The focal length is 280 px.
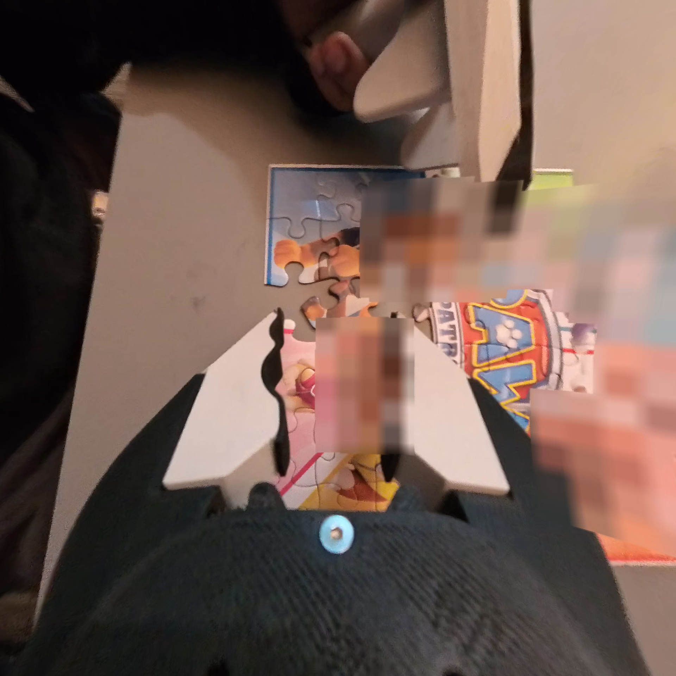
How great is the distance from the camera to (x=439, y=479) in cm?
6.3

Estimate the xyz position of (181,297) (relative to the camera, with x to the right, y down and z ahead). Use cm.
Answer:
(-9.4, -2.4, 16.9)

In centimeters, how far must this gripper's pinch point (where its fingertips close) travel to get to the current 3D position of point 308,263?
4.1

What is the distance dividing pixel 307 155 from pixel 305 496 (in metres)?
0.207

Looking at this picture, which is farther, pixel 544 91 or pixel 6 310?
pixel 544 91

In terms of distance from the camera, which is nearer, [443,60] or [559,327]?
[443,60]

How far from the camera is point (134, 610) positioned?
41 mm

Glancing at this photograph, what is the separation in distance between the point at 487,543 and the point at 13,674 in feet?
0.236

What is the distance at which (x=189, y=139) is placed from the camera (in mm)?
185

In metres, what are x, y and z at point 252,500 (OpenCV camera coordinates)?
(-0.017, 0.033, 0.058)

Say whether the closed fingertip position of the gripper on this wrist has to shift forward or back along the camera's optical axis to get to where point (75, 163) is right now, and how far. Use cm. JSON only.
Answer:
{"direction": "forward", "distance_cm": 9.6}

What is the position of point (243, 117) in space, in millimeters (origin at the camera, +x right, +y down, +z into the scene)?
(-63, -146, 188)

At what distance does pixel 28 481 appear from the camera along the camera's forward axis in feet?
0.676

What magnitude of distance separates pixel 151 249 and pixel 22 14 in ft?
0.586

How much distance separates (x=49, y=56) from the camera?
0.679ft

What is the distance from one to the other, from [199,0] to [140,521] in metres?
0.257

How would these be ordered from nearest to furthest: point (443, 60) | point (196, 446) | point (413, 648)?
point (413, 648) → point (196, 446) → point (443, 60)

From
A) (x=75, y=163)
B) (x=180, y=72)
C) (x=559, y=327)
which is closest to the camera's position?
(x=559, y=327)

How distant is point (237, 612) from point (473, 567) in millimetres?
37

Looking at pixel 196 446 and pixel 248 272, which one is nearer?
pixel 196 446

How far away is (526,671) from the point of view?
3.7cm

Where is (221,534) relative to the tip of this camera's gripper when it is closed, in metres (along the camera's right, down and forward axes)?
(-0.020, 0.049, -0.103)

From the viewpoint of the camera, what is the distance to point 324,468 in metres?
0.156

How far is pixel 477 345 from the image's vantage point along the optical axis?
0.168 metres

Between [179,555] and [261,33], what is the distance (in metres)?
0.272

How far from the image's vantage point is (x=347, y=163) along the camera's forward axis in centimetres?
18.4

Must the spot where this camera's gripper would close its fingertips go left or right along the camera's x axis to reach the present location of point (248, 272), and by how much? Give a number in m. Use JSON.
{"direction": "left", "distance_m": 0.055}
